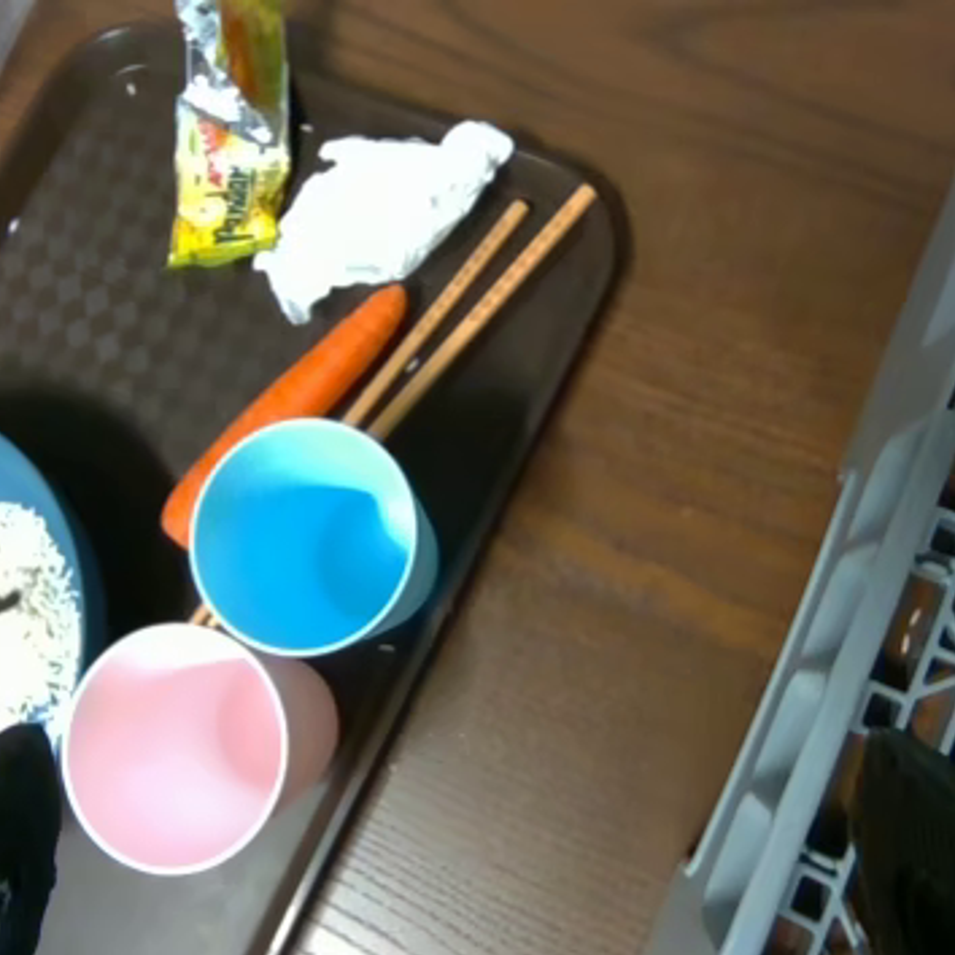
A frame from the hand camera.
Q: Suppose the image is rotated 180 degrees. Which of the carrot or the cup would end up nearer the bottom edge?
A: The carrot
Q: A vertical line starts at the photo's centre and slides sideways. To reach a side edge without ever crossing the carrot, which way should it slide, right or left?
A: Right
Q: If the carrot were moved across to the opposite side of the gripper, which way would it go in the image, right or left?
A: Right
